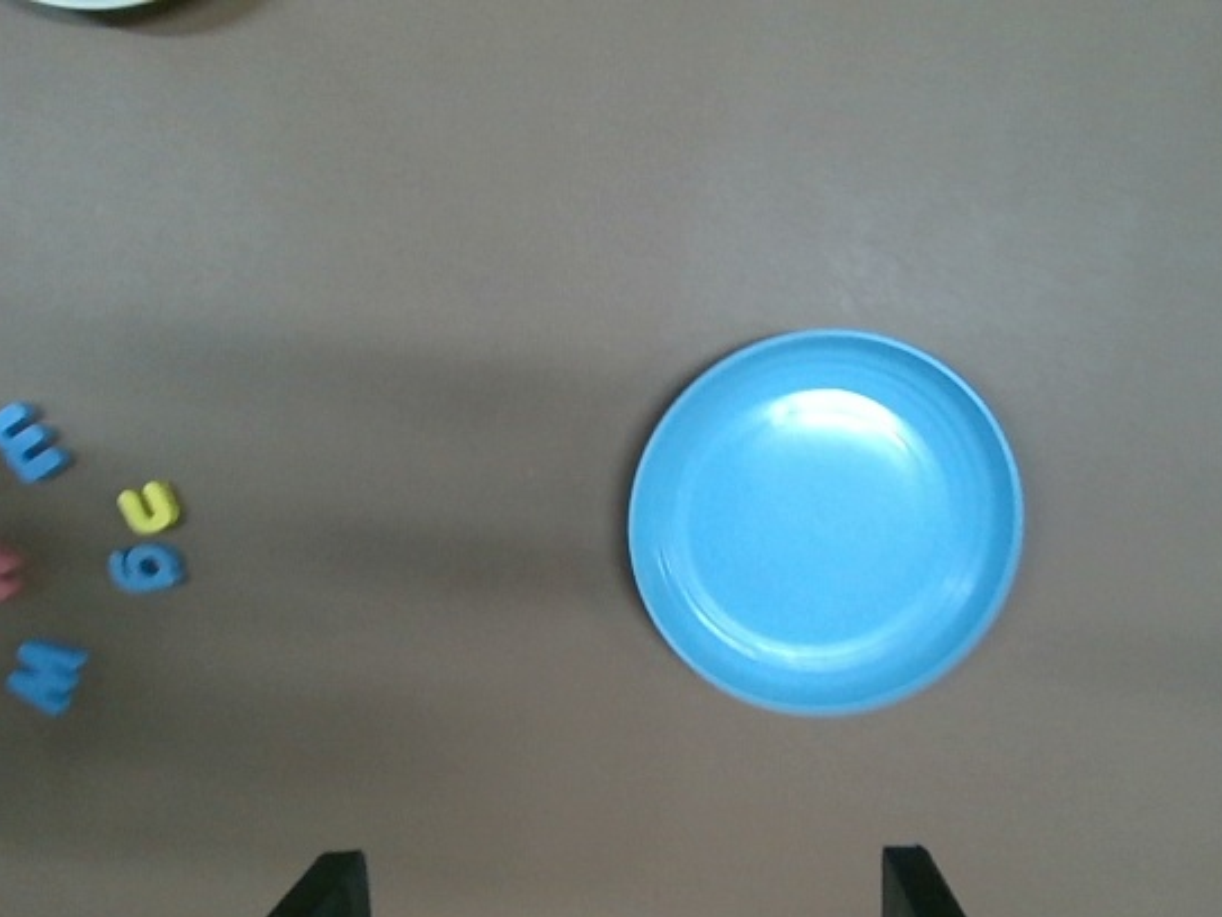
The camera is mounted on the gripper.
**Question:** I'm about to grab the blue plate. How wide is it?
**Answer:** 197 mm

**Question:** Report the depth value at the blue plate.
**Answer:** 456 mm

